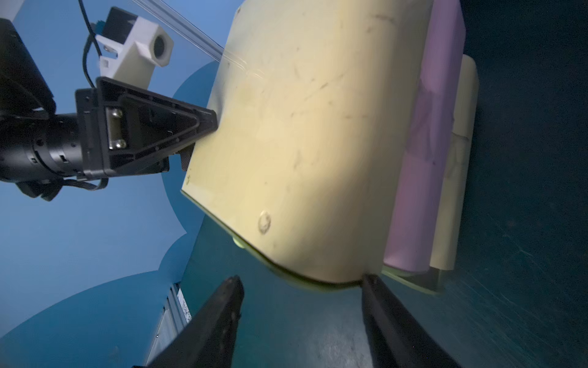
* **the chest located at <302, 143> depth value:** 10.6 cm
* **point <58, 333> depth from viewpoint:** 57.6 cm
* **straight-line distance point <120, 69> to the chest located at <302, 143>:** 19.9 cm
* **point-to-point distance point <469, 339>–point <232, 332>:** 22.9 cm
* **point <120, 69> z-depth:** 18.9 cm
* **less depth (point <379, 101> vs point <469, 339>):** Point <379, 101>
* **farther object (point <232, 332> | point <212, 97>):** Point <212, 97>
